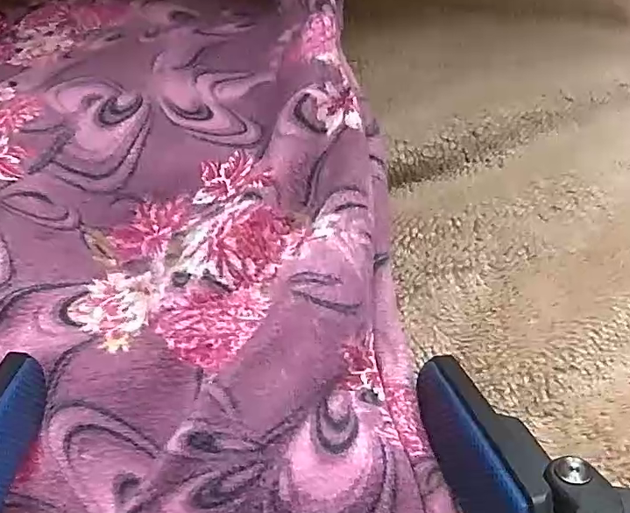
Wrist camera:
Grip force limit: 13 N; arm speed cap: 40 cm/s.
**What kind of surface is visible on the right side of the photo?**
A fuzzy beige fabric surface

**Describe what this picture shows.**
A purple fabric with pink flowers and dark swirls lies beside a fuzzy beige surface, with a gripper's fingers at the lower edges.

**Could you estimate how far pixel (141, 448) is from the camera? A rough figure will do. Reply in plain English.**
Looks like 10 cm.

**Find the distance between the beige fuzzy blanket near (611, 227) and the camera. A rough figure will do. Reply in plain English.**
14 cm from the camera.

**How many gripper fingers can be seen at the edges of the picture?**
Two gripper fingers can be seen.

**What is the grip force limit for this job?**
13 N

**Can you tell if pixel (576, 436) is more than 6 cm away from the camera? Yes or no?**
Yes

